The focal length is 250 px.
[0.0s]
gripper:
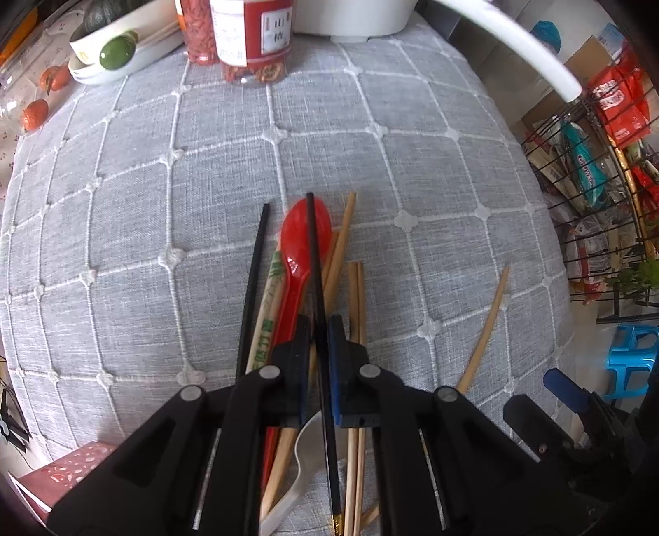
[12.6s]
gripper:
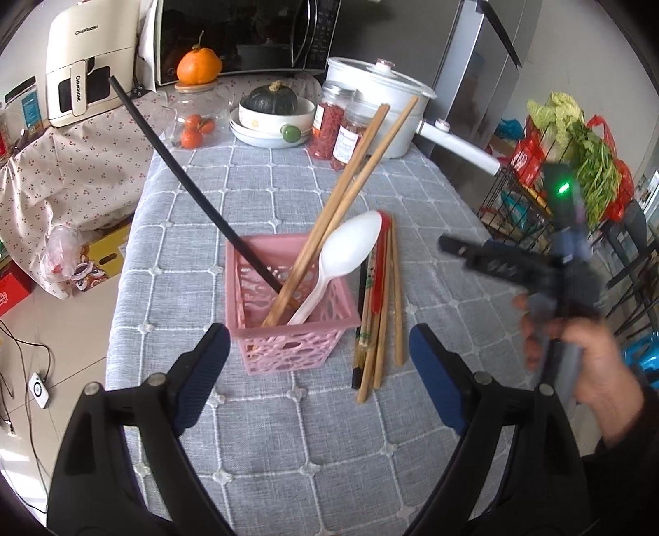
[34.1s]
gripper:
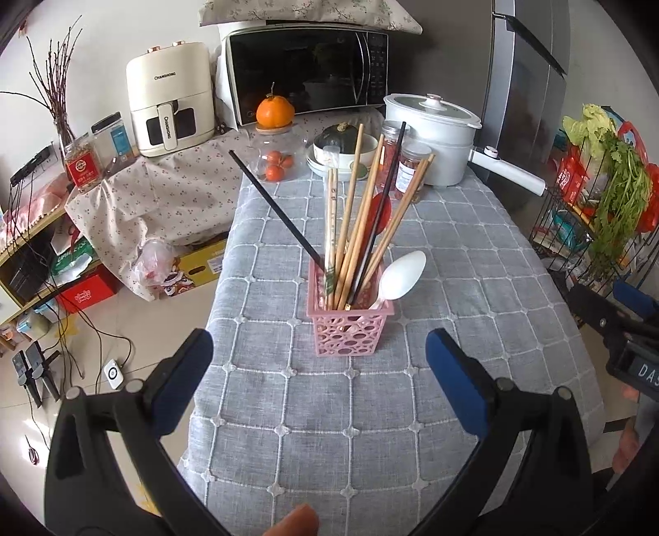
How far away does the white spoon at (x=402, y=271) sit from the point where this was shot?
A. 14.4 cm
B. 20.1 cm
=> B
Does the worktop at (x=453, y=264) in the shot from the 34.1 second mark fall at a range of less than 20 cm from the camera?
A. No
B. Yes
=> A
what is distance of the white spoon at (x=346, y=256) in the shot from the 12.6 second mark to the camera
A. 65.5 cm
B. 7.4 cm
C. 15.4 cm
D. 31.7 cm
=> C
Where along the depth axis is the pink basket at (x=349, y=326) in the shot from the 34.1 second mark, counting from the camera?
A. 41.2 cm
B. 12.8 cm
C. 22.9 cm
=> C
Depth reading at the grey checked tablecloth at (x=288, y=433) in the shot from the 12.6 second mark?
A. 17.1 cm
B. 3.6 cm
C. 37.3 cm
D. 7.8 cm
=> A
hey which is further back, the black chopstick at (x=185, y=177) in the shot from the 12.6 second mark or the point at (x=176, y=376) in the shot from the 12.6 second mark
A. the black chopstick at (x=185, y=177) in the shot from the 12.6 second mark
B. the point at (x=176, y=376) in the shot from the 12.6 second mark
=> A
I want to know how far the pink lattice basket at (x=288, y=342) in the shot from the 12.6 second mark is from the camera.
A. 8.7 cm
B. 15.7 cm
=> B
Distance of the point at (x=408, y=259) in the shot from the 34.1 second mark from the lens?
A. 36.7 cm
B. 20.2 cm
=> B
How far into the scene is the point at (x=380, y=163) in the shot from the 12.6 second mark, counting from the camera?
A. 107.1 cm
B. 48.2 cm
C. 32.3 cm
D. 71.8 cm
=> B
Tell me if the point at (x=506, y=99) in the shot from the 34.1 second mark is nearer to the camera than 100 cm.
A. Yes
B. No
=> A
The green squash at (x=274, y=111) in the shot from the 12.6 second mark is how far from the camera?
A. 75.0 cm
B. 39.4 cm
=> B
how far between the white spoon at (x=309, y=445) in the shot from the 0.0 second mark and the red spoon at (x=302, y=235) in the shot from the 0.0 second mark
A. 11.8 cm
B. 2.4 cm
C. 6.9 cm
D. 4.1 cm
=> A
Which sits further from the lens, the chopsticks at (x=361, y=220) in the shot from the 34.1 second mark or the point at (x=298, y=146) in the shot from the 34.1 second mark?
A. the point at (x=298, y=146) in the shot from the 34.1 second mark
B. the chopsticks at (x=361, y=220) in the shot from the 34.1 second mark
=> A
